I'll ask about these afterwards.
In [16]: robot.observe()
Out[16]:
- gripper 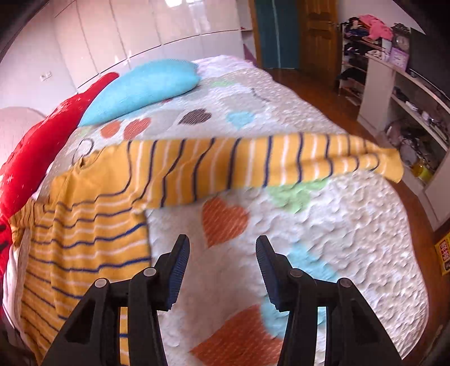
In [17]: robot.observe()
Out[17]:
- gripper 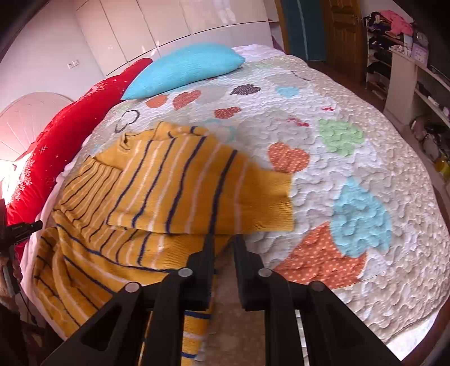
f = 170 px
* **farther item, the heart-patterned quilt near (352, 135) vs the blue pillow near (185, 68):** blue pillow
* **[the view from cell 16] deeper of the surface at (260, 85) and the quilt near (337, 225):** surface at (260, 85)
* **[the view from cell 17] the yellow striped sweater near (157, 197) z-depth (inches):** 6.9
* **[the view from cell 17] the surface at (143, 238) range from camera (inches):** 6.4
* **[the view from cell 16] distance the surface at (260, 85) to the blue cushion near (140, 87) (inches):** 13.8
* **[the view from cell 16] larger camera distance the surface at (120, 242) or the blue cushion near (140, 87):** blue cushion near (140, 87)
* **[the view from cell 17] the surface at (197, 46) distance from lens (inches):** 16.9
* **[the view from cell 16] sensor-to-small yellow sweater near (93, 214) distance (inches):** 8.7
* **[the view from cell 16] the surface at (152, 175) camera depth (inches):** 8.8
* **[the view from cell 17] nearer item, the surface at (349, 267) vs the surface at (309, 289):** surface at (309, 289)
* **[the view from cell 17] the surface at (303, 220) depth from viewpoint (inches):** 6.3
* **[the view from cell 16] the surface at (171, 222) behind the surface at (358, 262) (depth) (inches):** 2.8
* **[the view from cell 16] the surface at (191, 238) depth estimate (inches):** 7.3
